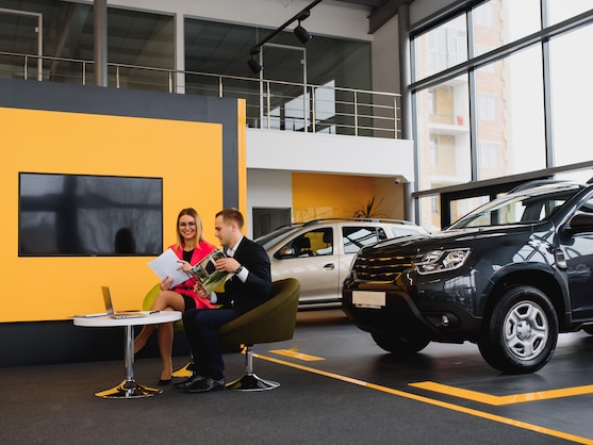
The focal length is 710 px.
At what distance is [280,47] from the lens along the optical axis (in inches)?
631

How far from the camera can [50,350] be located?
642cm

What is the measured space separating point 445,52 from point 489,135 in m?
2.24

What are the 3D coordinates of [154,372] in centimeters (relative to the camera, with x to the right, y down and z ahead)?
(-117, 123, 587)

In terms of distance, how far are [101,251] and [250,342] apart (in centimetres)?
245

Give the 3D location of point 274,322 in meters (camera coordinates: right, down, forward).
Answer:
(-0.15, 0.67, 4.79)

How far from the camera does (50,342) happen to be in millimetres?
6422

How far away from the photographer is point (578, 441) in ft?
10.8

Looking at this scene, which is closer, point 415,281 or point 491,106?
point 415,281

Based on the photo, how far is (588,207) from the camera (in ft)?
18.7

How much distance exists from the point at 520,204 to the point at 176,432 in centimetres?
367

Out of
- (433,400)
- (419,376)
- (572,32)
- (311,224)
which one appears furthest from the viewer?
(572,32)

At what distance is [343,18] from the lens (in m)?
16.5

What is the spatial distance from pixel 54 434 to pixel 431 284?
8.69 ft

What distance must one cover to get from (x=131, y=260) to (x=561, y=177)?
7.98m

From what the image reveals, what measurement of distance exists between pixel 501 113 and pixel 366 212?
407 cm

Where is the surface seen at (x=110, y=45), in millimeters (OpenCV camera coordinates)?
(-3726, -3546, 14223)

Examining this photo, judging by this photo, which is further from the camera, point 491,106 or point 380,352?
point 491,106

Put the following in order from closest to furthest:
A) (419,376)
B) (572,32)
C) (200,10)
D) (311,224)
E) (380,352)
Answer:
(419,376) < (380,352) < (311,224) < (572,32) < (200,10)

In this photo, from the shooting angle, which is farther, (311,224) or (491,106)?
(491,106)

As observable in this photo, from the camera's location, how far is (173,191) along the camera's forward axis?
22.7 feet

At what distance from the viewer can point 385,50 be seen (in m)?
16.3

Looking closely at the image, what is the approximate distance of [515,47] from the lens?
41.8 ft
